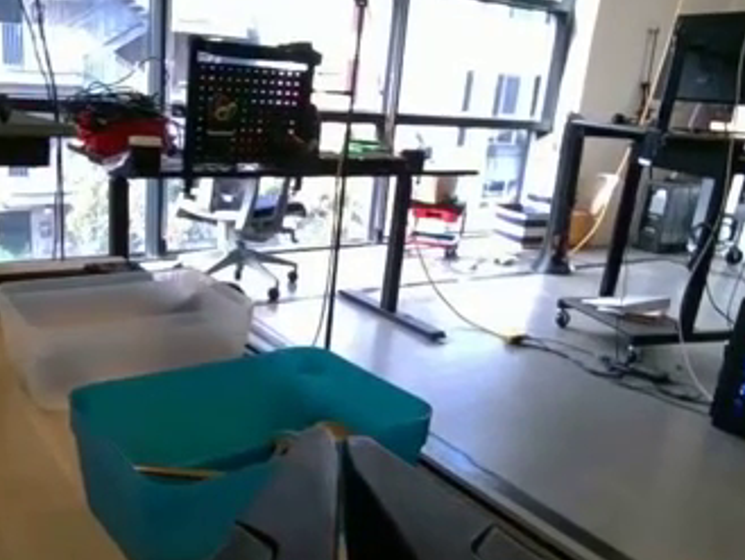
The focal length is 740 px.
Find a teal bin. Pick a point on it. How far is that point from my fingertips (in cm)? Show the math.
Where the fingertips would meet: at (353, 463), depth ≈ 10.9 cm
Teal bin: at (204, 416), depth ≈ 47.7 cm
Forward = object depth − fingertip depth = 47.7 − 10.9 = 36.8 cm
Right of the fingertips ≈ -6.1 cm
Down from the fingertips ≈ 3.2 cm
Total distance = √(forward² + right² + down²) = √(36.8² + (-6.1)² + 3.2²) = 37.4 cm
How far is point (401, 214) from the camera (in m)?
3.570
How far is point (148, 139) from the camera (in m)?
2.617
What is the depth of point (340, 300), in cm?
389.7
